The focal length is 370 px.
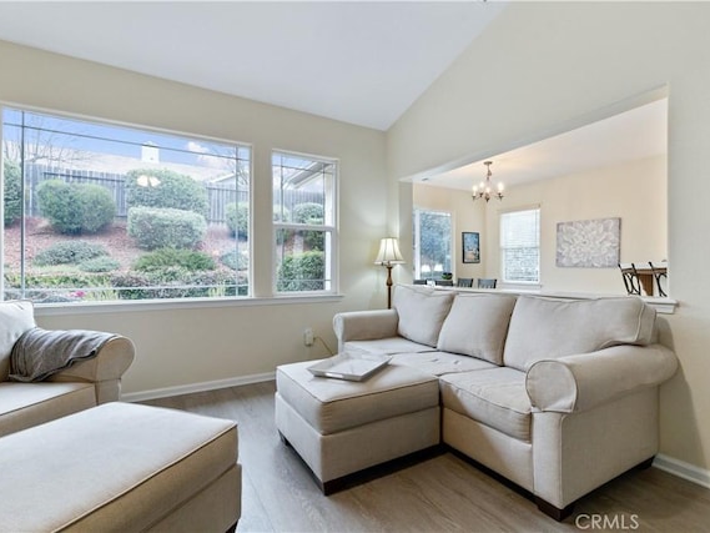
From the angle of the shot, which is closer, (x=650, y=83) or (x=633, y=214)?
(x=650, y=83)

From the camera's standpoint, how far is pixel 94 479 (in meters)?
1.05

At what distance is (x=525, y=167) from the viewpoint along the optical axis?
16.6 feet

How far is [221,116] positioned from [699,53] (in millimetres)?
3408

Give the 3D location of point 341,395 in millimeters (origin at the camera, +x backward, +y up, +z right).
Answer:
(-1822, -637, -64)

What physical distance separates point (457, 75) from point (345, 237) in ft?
6.31

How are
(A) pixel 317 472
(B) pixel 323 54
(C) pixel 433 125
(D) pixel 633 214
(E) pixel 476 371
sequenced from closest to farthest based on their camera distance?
(A) pixel 317 472, (E) pixel 476 371, (B) pixel 323 54, (C) pixel 433 125, (D) pixel 633 214

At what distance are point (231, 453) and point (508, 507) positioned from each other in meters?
1.24

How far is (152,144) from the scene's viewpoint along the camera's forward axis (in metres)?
3.22

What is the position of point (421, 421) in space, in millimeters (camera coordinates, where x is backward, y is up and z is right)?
(-2037, -866, 375)

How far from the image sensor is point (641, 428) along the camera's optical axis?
1832 millimetres

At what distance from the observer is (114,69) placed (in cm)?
299

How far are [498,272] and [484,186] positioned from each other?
1.90m

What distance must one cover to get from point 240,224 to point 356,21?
1992mm

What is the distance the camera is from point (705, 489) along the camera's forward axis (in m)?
1.72

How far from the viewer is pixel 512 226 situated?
6.30m

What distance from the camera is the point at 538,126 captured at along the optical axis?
261 cm

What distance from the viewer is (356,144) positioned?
4140mm

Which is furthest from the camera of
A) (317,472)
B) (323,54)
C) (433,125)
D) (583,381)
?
(433,125)

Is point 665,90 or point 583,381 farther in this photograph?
point 665,90

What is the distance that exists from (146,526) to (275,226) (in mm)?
2868

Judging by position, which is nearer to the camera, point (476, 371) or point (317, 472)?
point (317, 472)

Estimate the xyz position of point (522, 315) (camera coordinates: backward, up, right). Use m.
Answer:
(-2.35, -0.32, 1.10)
